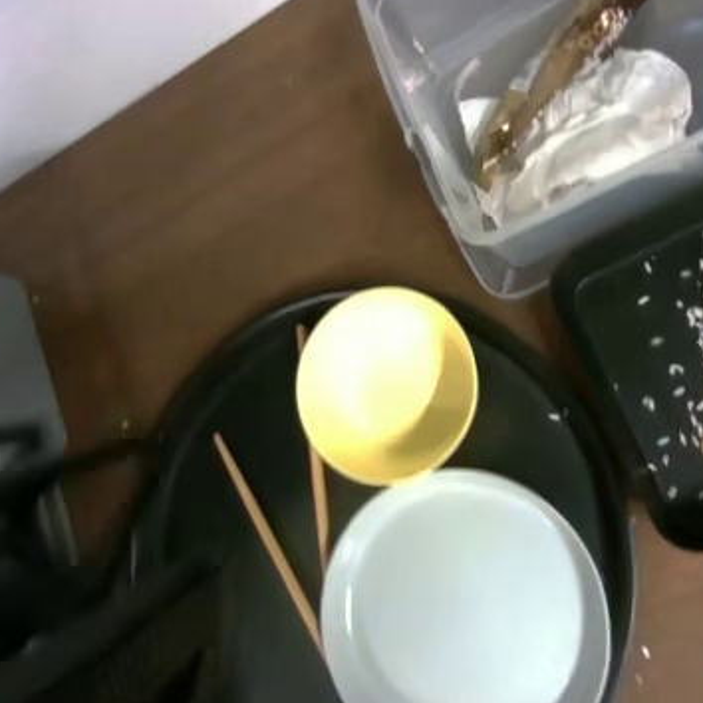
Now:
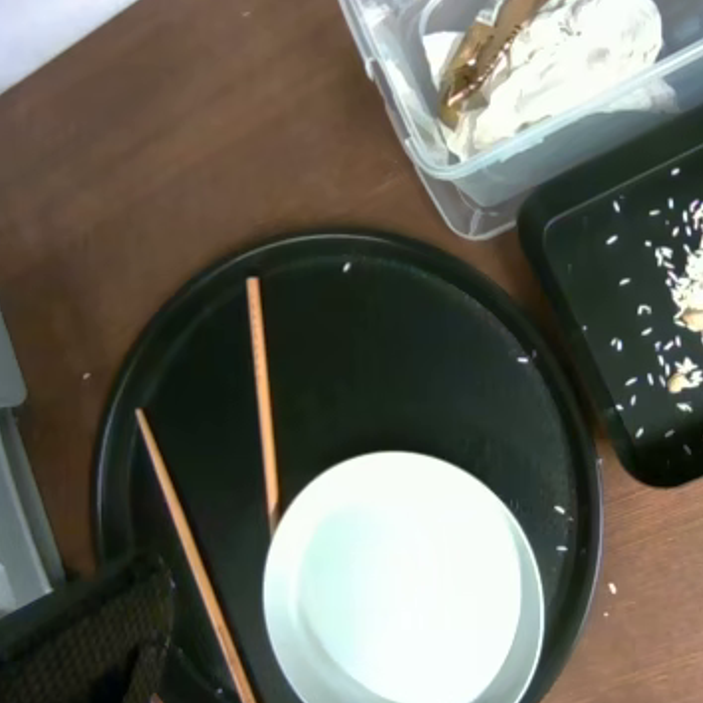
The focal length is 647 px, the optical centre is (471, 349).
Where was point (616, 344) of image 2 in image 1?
[648, 403]
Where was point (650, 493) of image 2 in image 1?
[682, 556]
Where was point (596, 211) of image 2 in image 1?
[628, 272]
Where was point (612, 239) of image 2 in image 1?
[644, 299]
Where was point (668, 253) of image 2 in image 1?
[700, 313]
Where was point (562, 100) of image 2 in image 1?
[595, 165]
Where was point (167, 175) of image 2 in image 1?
[209, 232]
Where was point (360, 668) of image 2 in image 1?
out of view
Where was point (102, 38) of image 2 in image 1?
[152, 102]
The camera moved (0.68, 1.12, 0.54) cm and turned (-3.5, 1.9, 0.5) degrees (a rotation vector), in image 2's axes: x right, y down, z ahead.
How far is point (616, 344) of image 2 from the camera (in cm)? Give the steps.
Same point in image 1: (648, 403)
Lens distortion: small
Without the rotation = (648, 403) rotated by (3.5, -1.9, -0.5) degrees = (625, 362)
Parallax in y = 362 - 344 = 18 px
Pixels from centre = 362 - 349 = 13 px
Depth = (focal length * move down - pixels from centre * move ahead) / parallax = (647 * 1.12 - 13 * 0.54) / 18 = (724.64 - 7.02) / 18 = 717.62 / 18 = 39.9 cm
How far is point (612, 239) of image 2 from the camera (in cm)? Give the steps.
Same point in image 1: (644, 299)
Lens distortion: small
Without the rotation = (644, 299) rotated by (3.5, -1.9, -0.5) degrees = (622, 258)
Parallax in y = 258 - 239 = 19 px
Pixels from centre = 258 - 349 = -91 px
Depth = (focal length * move down - pixels from centre * move ahead) / parallax = (647 * 1.12 - (-91) * 0.54) / 19 = (724.64 - (-49.14)) / 19 = 773.78 / 19 = 40.7 cm
